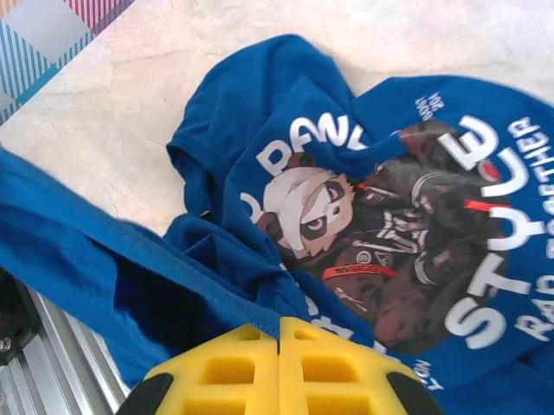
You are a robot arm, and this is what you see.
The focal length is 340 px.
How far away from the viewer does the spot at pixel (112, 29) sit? ~52.5 centimeters
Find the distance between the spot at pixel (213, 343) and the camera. ~7.5 centimeters
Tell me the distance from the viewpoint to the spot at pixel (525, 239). ~20.9 centimeters
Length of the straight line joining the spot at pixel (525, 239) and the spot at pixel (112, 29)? ~59.5 centimeters
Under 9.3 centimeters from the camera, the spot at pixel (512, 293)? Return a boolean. false
